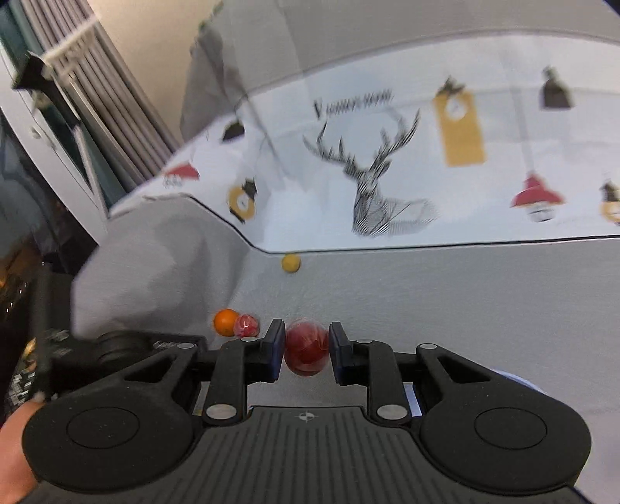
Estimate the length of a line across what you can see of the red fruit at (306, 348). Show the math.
Actual size ≈ 2.9 cm
Opposite edges: (306, 318), (306, 376)
Size in the image = 376 − 318 = 58 px
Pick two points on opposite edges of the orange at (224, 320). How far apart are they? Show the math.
Actual size ≈ 3.7 cm
Opposite edges: (221, 335), (228, 308)
Size in the image = √((228 − 221)² + (335 − 308)²) = 28 px
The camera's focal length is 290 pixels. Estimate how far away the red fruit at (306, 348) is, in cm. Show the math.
Distance = focal length × actual size ÷ size in the image = 290 × 2.9 ÷ 58 = 14.5 cm
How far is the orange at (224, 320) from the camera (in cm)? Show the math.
Distance = focal length × actual size ÷ size in the image = 290 × 3.7 ÷ 28 = 38.3 cm
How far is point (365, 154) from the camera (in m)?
0.423
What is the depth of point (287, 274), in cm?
40.9
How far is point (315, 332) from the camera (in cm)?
13.8
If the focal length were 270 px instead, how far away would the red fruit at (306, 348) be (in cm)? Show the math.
Distance = focal length × actual size ÷ size in the image = 270 × 2.9 ÷ 58 = 13.5 cm
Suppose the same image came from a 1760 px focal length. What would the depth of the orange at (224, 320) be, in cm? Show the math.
Distance = focal length × actual size ÷ size in the image = 1760 × 3.7 ÷ 28 = 232.6 cm
